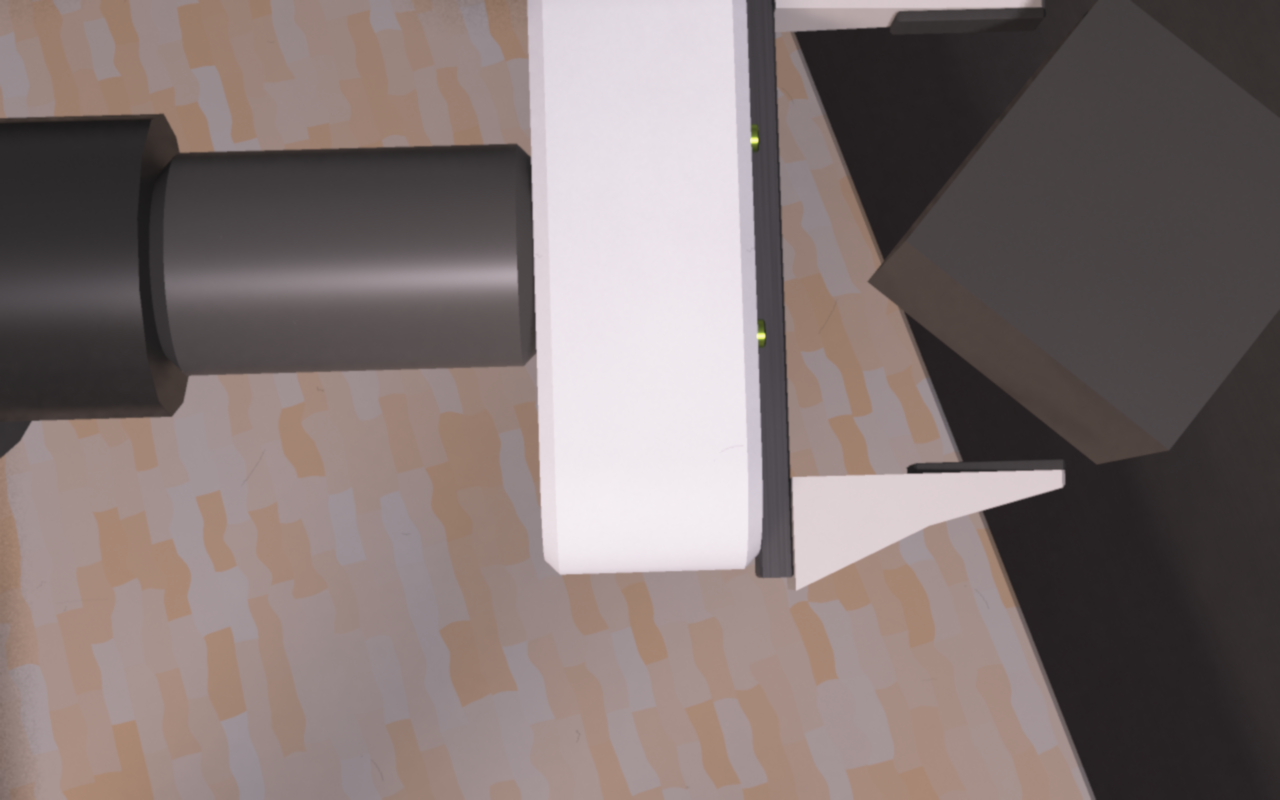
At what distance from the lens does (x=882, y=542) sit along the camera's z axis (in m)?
0.401

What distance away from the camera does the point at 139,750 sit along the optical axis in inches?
29.51

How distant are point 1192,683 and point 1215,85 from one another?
529 mm

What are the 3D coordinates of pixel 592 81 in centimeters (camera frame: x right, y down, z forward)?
(-0.8, -5.4, 39.1)

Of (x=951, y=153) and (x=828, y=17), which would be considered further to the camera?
(x=951, y=153)

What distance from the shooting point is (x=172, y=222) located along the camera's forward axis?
39.1 cm

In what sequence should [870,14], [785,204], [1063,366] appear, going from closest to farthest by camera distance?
1. [1063,366]
2. [870,14]
3. [785,204]

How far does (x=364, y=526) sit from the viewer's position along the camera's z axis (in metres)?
0.784

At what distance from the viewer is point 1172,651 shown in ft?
2.921

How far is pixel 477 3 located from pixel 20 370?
0.512 metres

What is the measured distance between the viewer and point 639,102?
39.1cm

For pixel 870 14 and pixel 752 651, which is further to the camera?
pixel 752 651

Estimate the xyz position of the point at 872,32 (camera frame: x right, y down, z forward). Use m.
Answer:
(0.110, -0.173, 1.078)

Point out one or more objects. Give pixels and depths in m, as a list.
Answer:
- block (1106,238): 0.385 m

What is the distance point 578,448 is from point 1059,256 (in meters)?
0.087

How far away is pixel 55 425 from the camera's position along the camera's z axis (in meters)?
0.800

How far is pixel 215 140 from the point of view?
0.851 m

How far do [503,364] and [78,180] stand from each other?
80mm
